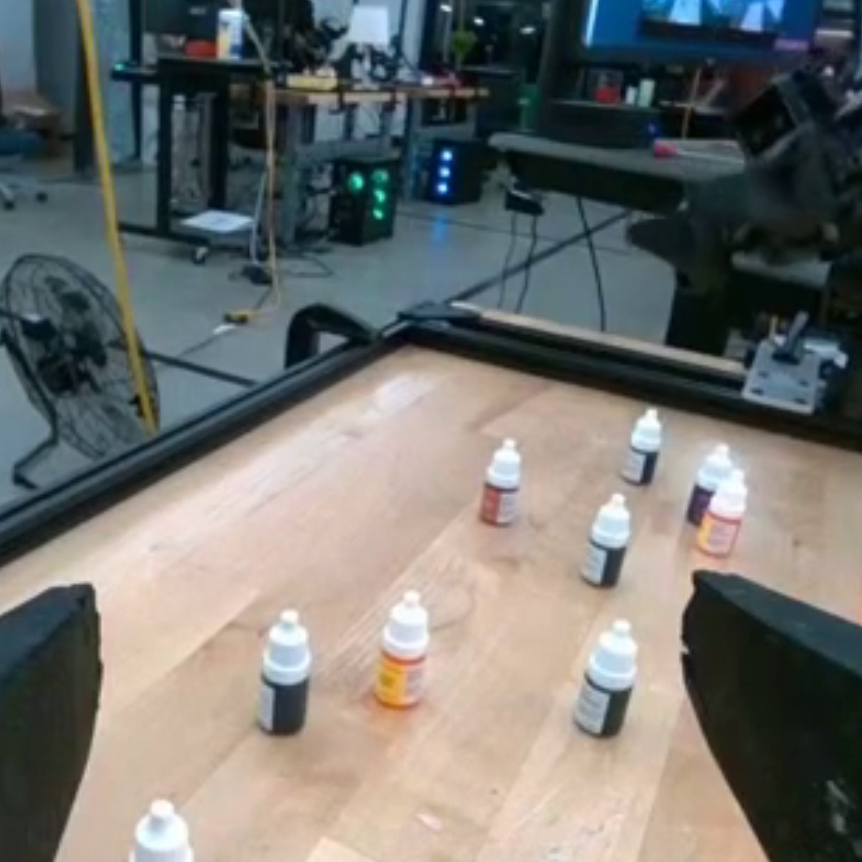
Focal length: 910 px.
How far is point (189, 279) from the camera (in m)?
3.603
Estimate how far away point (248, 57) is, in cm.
351.8
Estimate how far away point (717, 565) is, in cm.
50.1
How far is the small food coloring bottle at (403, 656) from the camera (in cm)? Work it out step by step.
True span ≈ 4.7 cm
Edges: (395, 707), (414, 593)
Span in pixels = √((414 - 395)² + (707 - 593)²) = 116 px
Depth = focal length × true span / span in pixels = 910 × 4.7 / 116 = 36.9 cm
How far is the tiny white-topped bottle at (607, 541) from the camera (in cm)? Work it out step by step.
True span ≈ 4.8 cm
Edges: (597, 586), (619, 496)
Span in pixels = √((619 - 597)² + (586 - 496)²) = 93 px
Depth = focal length × true span / span in pixels = 910 × 4.8 / 93 = 47.0 cm
